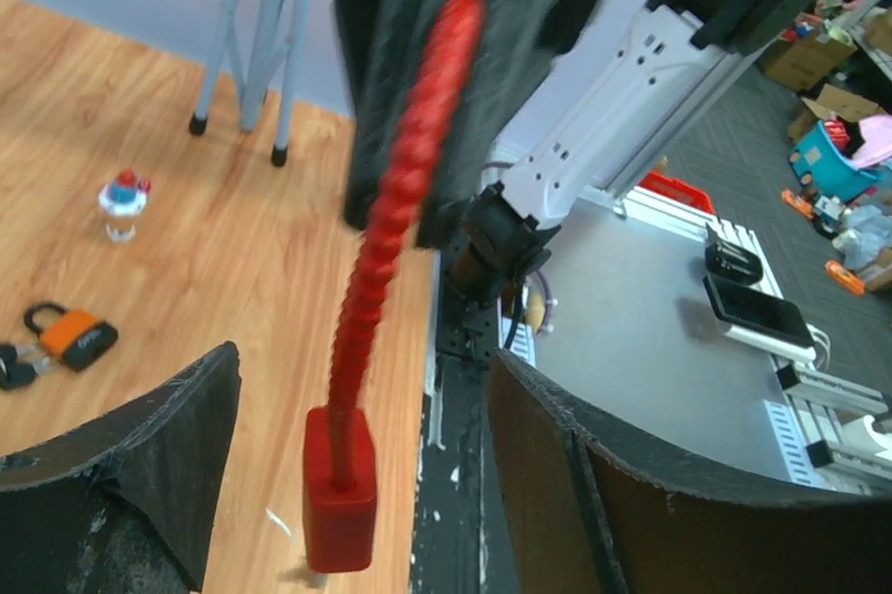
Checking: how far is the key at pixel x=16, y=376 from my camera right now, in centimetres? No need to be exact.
About 43 centimetres from the camera.

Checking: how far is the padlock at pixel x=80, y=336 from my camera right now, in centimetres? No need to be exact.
About 45 centimetres from the camera.

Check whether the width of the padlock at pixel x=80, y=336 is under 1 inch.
No.

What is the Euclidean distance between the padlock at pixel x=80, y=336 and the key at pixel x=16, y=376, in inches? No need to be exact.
Roughly 2 inches.

